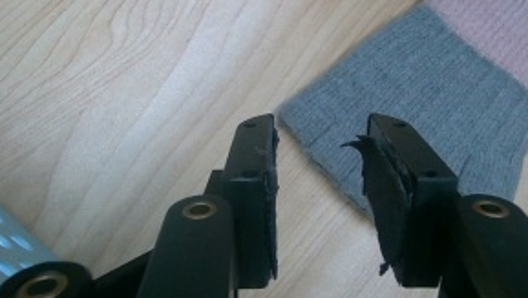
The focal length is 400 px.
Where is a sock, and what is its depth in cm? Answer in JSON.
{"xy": [463, 68], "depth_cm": 20.7}
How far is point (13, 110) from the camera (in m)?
0.18
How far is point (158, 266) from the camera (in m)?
0.06
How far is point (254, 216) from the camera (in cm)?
8.3
